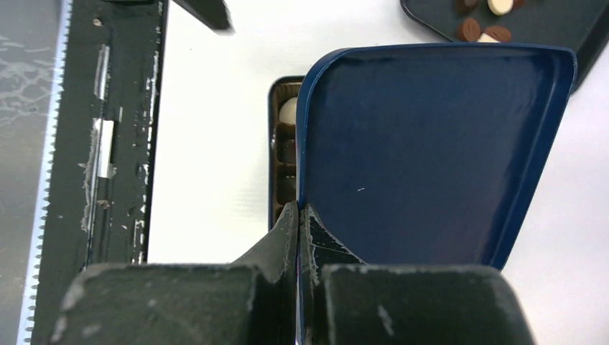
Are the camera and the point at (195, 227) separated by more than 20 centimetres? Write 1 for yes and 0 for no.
1
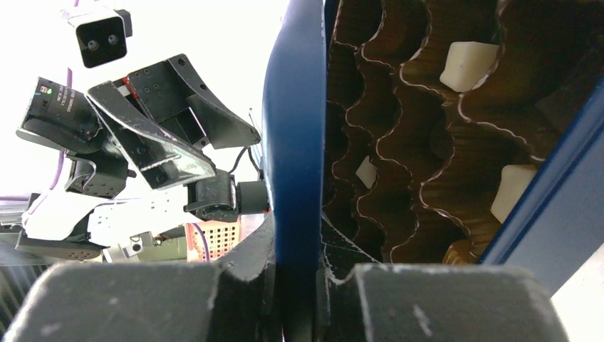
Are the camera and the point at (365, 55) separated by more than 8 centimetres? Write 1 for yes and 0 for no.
1
